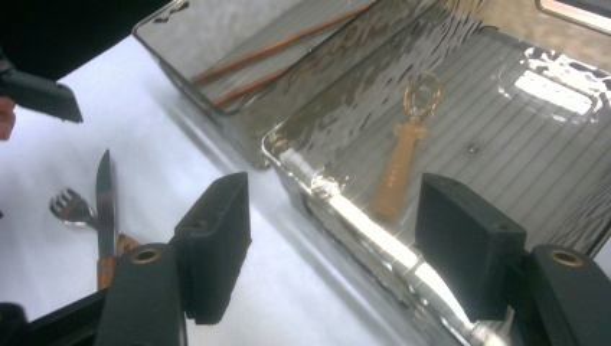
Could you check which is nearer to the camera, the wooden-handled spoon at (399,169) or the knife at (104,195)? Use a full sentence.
In the depth comparison of the wooden-handled spoon at (399,169) and the knife at (104,195), the closer one is the wooden-handled spoon.
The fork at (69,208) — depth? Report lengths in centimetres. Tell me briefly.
The fork at (69,208) lies at roughly 26.1cm from the camera.
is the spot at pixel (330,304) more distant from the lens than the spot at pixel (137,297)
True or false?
True
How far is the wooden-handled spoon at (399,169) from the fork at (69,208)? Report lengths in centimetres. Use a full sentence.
The direct distance between the wooden-handled spoon at (399,169) and the fork at (69,208) works out to 27.0cm.
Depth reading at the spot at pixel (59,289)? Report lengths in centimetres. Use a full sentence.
The camera is separated from the spot at pixel (59,289) by 24.3cm.
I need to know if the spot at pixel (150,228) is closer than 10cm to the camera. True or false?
False
